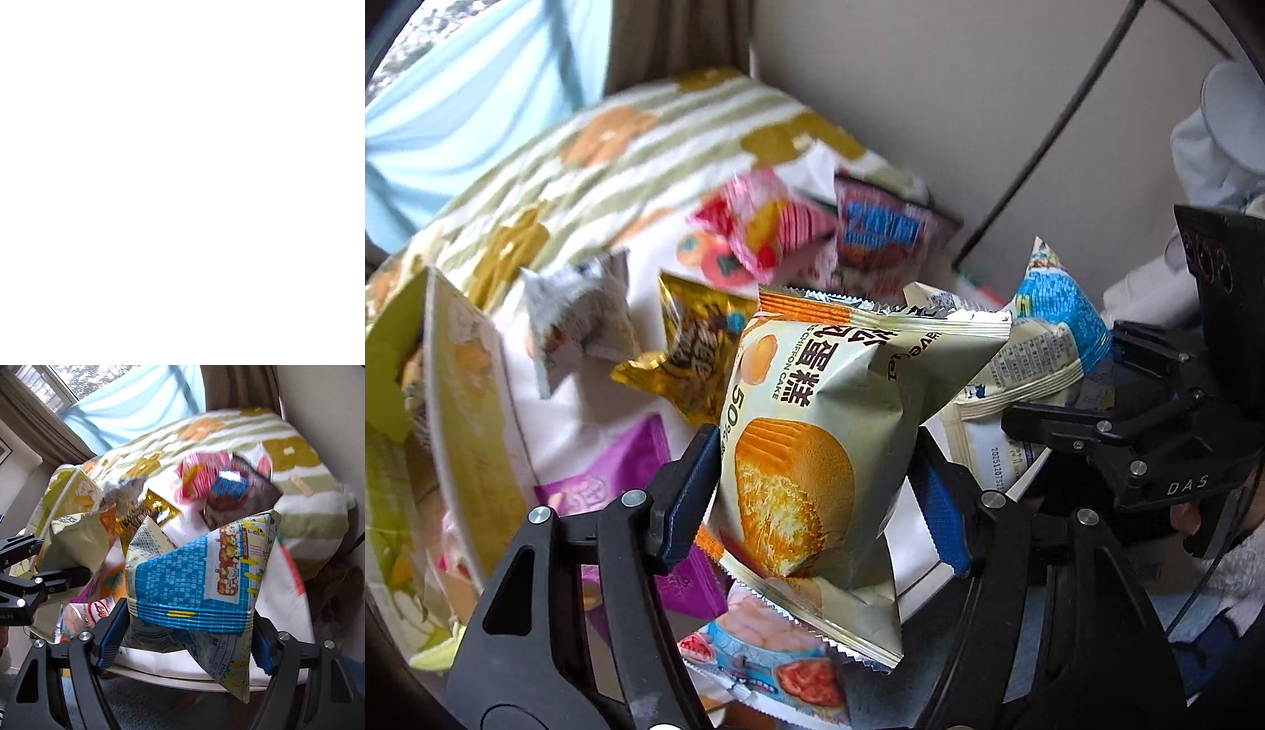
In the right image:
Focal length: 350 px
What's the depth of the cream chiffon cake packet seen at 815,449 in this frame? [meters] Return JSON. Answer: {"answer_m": 0.086}
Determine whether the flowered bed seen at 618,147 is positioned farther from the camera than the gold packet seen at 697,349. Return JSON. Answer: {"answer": true}
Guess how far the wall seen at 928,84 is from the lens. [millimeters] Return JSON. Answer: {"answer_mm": 549}
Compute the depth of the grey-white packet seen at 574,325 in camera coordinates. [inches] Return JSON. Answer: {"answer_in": 8.5}
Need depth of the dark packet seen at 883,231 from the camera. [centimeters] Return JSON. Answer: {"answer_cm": 25.5}
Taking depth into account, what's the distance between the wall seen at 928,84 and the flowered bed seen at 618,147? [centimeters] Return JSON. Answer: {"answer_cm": 76.0}
